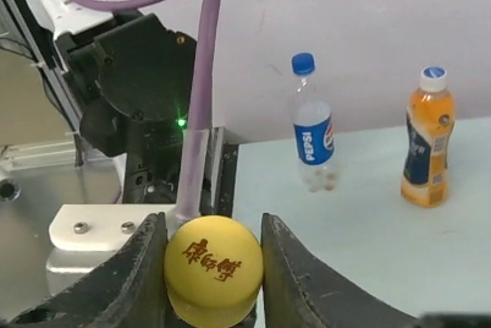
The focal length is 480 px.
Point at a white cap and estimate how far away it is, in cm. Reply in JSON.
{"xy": [432, 81], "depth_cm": 57.9}
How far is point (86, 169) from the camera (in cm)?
96.6
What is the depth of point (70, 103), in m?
0.910
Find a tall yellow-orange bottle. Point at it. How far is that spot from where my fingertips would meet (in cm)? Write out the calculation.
Where the fingertips would meet: at (216, 221), depth ~ 14.9 cm
Tall yellow-orange bottle: at (430, 108), depth ~ 59.6 cm
Ahead = object depth - fingertip depth = 59.6 - 14.9 = 44.7 cm
Right of the fingertips ~ 26.4 cm
Down from the fingertips ~ -9.0 cm
Straight-line distance = sqrt(ahead**2 + right**2 + down**2) = sqrt(44.7**2 + 26.4**2 + (-9.0)**2) = 52.7 cm
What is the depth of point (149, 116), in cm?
23.4
